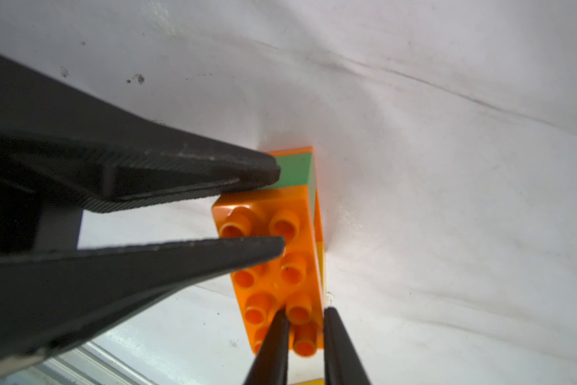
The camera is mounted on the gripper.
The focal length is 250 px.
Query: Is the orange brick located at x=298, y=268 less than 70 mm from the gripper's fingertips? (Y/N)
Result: Y
